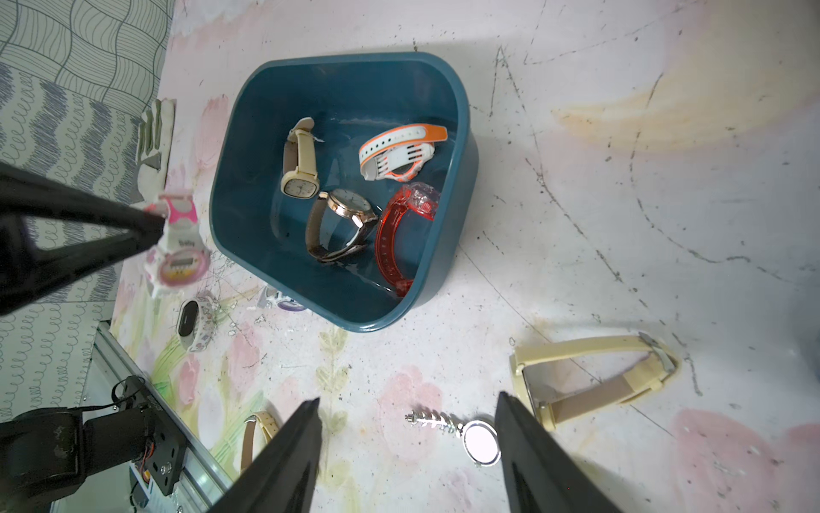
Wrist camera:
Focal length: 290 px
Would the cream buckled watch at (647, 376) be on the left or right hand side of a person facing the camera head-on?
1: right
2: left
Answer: 2: left
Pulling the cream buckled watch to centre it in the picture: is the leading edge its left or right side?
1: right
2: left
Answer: 2: left
